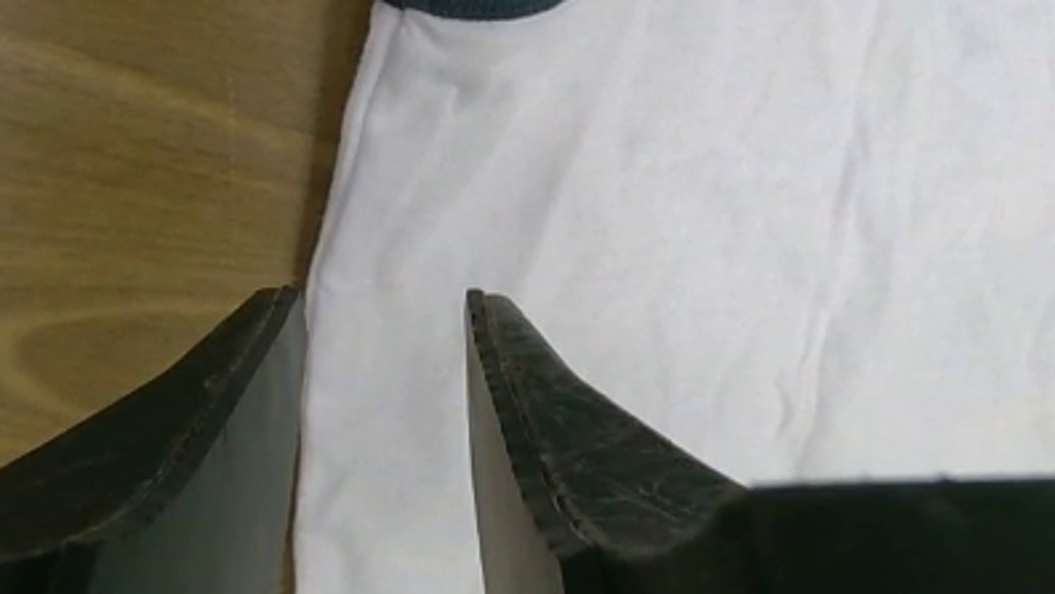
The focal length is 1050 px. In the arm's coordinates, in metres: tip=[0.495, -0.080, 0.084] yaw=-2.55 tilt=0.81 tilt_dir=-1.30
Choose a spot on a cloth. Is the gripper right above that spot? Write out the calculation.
Cloth: pixel (861, 161)
Going straight down, the gripper lands at: (294, 239)
Offset right in the image: about 0.136 m
Offset up in the image: about 0.011 m
Image right, in the arm's axes = (cos(yaw), sin(yaw)) = (cos(-2.55), sin(-2.55)) = (-0.830, -0.558)
Image up, in the arm's axes = (-sin(yaw), cos(yaw)) = (0.558, -0.830)
Move = offset right * image right + offset up * image up = 0.136 * (-0.830, -0.558) + 0.011 * (0.558, -0.830) = (-0.107, -0.085) m
Goal = tip + move = (0.495, -0.080) + (-0.107, -0.085) = (0.388, -0.165) m
Distance to move = sqrt((-0.107)^2 + (-0.085)^2) = 0.137 m
Lined up (within 0.02 m)? 0.137 >= 0.02, so no
